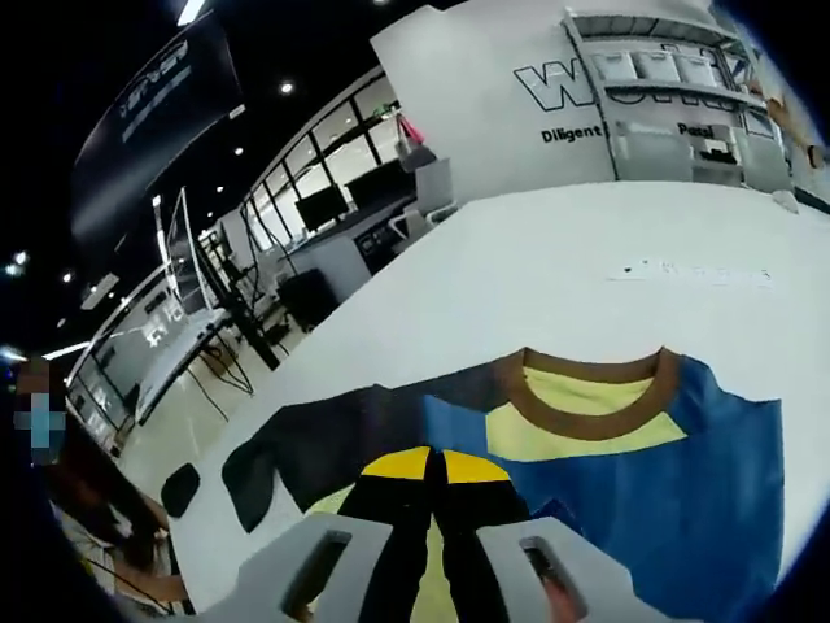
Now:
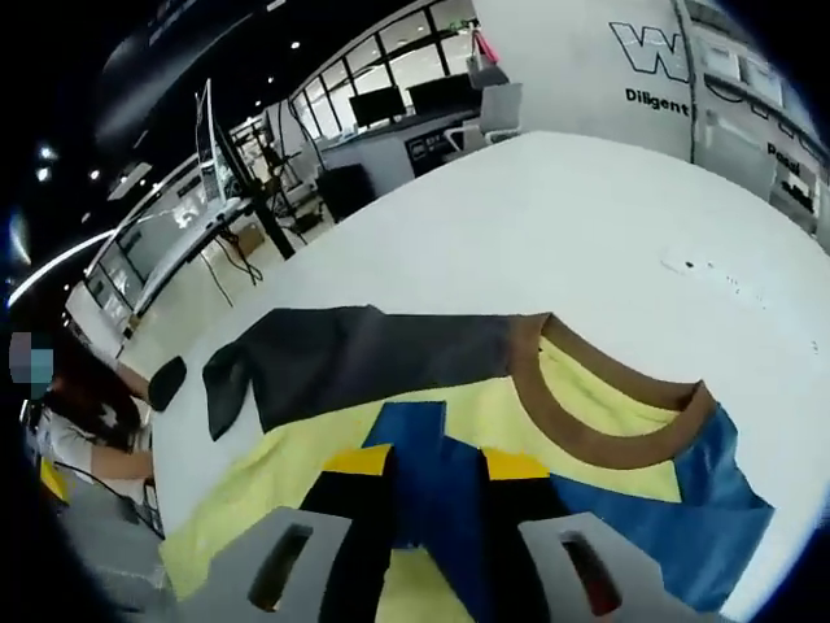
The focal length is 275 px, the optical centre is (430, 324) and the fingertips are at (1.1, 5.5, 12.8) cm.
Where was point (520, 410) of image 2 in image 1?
[525, 423]
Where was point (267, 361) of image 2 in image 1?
[289, 450]
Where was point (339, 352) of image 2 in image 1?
[358, 427]
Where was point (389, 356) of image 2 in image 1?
[404, 418]
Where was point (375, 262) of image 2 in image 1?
[367, 350]
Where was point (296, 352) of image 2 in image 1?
[316, 436]
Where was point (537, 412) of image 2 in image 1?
[539, 419]
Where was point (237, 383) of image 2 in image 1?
[263, 474]
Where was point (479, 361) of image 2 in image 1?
[479, 400]
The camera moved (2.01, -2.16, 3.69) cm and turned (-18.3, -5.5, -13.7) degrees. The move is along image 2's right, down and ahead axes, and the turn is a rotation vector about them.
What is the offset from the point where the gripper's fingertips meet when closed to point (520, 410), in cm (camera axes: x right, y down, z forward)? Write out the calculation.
In image 1: (525, 423)
Lens distortion: too large to triangulate
Estimated depth ≈ 14.5 cm
Right of the camera ≈ 5.1 cm
Down from the camera ≈ 4.9 cm
Offset = (right, down, depth) − fingertips = (5.1, 4.9, 14.5) − (1.1, 5.5, 12.8) = (4.0, -0.6, 1.7) cm
If I closed now, would that point be between the fingertips? no
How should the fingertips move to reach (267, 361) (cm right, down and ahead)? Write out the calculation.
In image 1: (289, 450)
Lens distortion: too large to triangulate
Estimated depth ≈ 20.2 cm
Right of the camera ≈ -13.8 cm
Down from the camera ≈ 3.1 cm
Offset = (right, down, depth) − fingertips = (-13.8, 3.1, 20.2) − (1.1, 5.5, 12.8) = (-14.9, -2.4, 7.4) cm
If I closed now, would that point be between the fingertips? no
